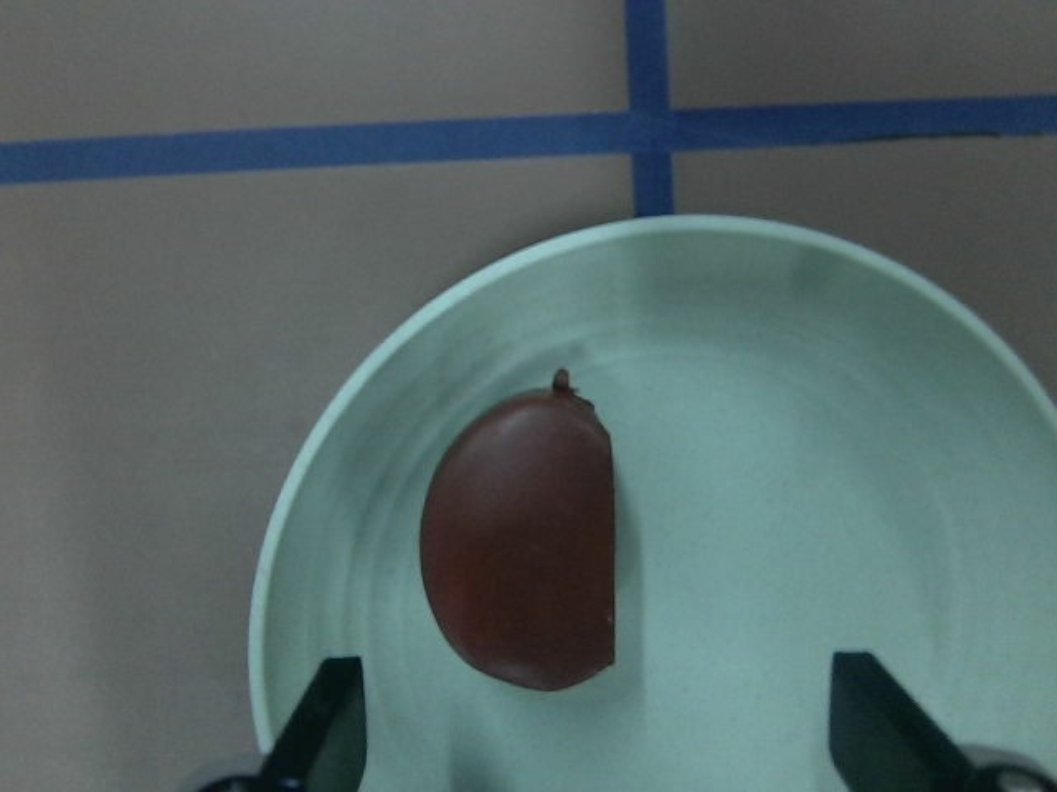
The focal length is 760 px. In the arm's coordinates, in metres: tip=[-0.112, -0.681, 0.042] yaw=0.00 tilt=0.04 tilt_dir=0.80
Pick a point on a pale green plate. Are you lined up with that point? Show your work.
Pale green plate: pixel (834, 446)
Going straight down, the gripper lands at: (592, 672)
Offset right in the picture ~ 0.064 m
Offset up in the picture ~ 0.043 m
Picture right, in the arm's axes = (cos(yaw), sin(yaw)) = (cos(0.00), sin(0.00)) = (1.000, 0.000)
Picture up, in the arm's axes = (-sin(yaw), cos(yaw)) = (0.000, 1.000)
Move = offset right * picture right + offset up * picture up = 0.064 * (1.000, 0.000) + 0.043 * (0.000, 1.000) = (0.064, 0.043) m
New position = tip + move = (-0.112, -0.681) + (0.064, 0.043) = (-0.048, -0.638) m
Length of the move = sqrt(0.064**2 + 0.043**2) = 0.077 m
Lined up (within 0.02 m)? 0.077 >= 0.02, so no
